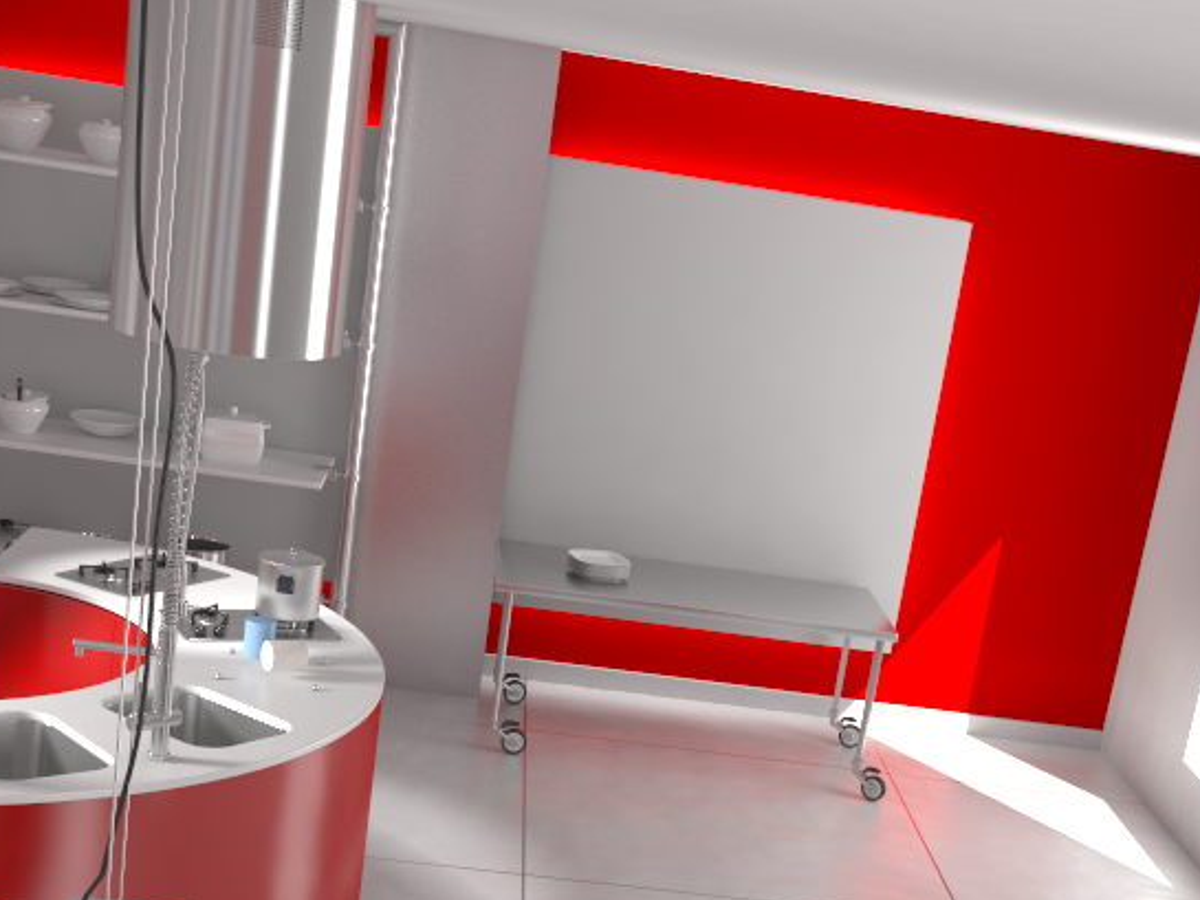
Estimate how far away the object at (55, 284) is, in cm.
735.5
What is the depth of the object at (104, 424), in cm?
749.8
